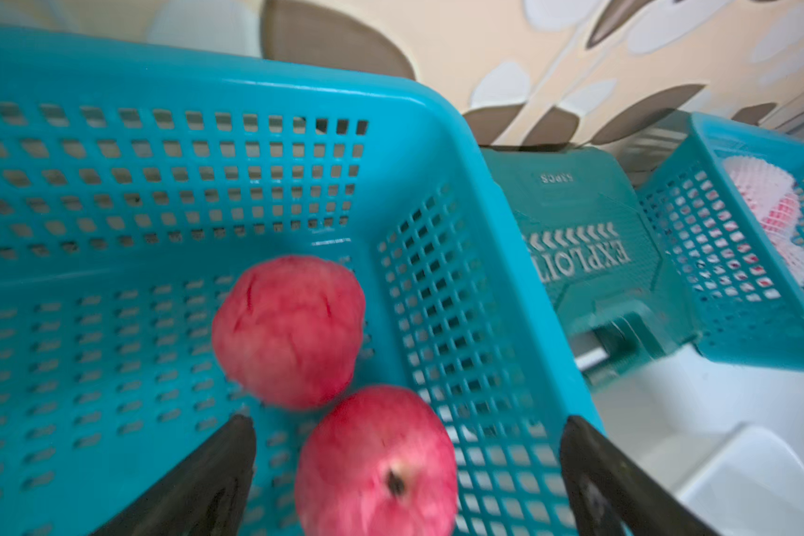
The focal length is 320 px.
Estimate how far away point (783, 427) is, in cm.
35.0
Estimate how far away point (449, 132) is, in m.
0.165
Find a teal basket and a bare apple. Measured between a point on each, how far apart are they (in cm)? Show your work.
Teal basket: pixel (774, 323), depth ≈ 27.7 cm
Bare apple: pixel (377, 468), depth ≈ 12.0 cm
Difference across the image ≈ 33.4 cm
Depth difference = 27.7 - 12.0 = 15.7 cm
Distance = √(difference across the image² + depth difference²) = √(33.4² + 15.7²) = 36.9 cm
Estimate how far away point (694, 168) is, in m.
0.319
